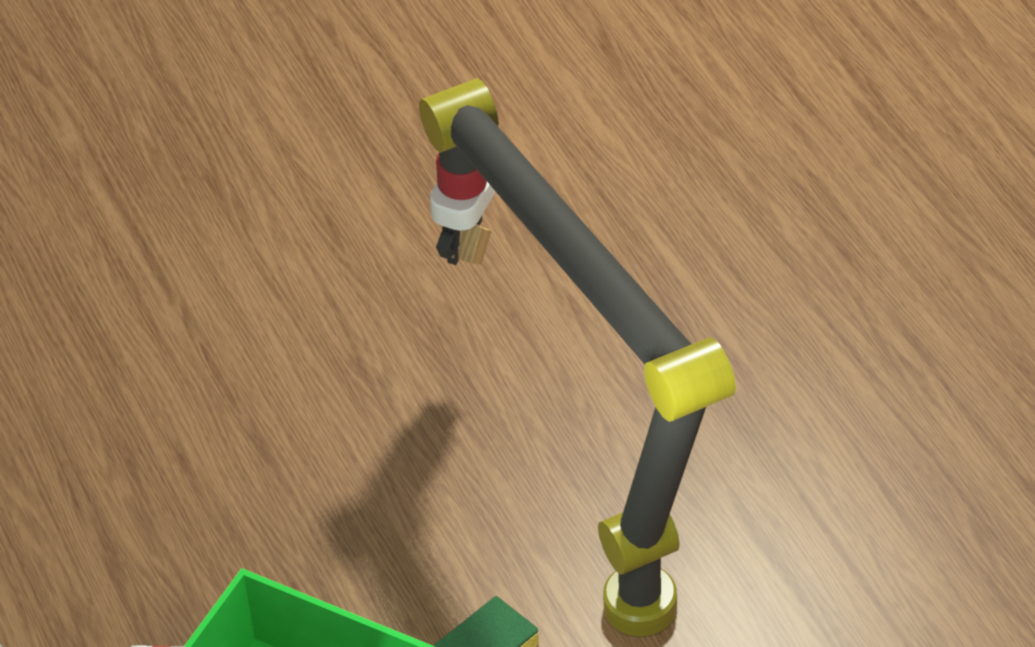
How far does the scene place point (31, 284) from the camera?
3.864m

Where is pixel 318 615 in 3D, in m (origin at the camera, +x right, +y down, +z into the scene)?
(-0.219, 0.321, 3.361)

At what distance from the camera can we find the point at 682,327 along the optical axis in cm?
376.5

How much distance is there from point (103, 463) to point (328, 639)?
1.422 feet

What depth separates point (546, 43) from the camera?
13.546 ft

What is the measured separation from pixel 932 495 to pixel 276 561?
2.516 ft

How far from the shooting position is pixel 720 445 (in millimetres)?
3633

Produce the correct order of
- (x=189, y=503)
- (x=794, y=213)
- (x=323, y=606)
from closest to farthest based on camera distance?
(x=323, y=606), (x=189, y=503), (x=794, y=213)

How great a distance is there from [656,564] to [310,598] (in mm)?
384

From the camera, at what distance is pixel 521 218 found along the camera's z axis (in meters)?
3.259

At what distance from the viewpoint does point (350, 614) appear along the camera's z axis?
333.5cm

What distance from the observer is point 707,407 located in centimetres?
367.4

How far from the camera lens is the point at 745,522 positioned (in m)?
3.552

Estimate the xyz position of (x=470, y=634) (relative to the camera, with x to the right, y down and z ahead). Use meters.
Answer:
(-0.053, 0.348, 3.421)

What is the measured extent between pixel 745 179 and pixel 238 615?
0.953m

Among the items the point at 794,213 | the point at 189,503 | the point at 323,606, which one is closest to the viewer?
the point at 323,606

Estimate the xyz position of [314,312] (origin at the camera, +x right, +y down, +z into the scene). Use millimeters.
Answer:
(-252, -14, 3809)

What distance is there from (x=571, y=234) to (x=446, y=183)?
0.321m

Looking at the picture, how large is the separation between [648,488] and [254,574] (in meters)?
0.471

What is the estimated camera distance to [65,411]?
3.716 meters

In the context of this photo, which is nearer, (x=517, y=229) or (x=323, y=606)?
(x=323, y=606)
